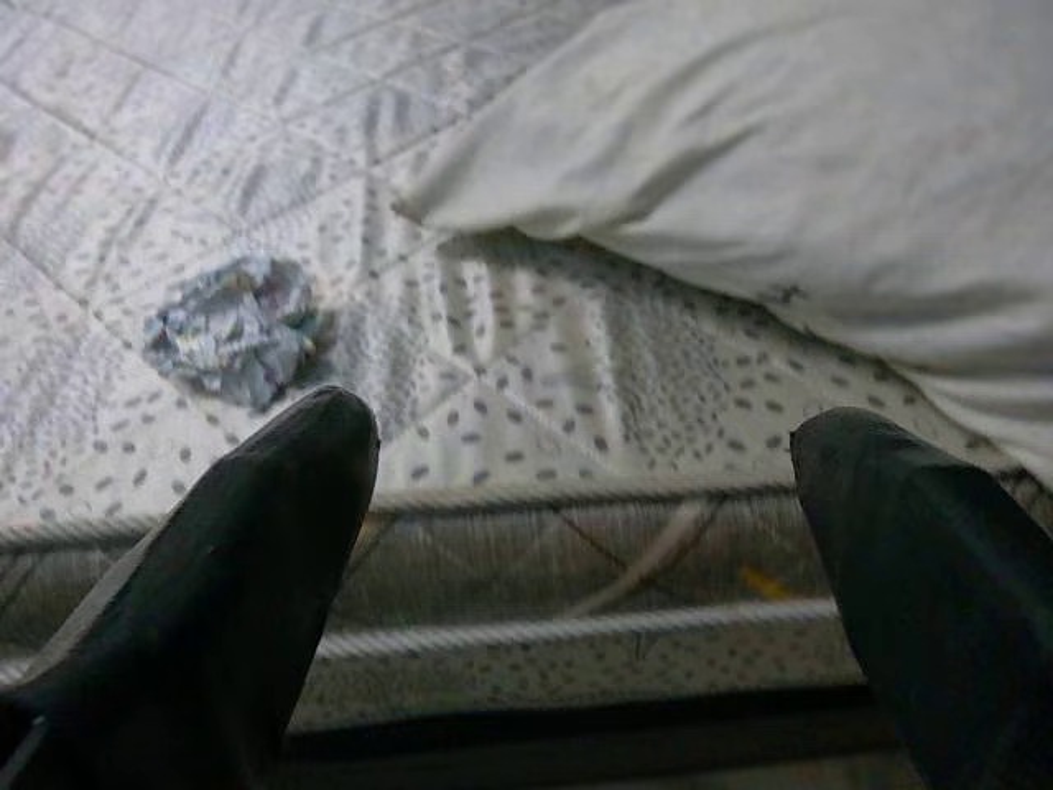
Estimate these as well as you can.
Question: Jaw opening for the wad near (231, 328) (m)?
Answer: Roughly 0.083 metres

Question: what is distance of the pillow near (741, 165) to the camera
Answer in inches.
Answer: Roughly 11.6 inches

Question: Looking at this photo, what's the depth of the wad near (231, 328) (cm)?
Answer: Roughly 31.7 centimetres

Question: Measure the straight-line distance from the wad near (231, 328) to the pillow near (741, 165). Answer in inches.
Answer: Roughly 9.7 inches

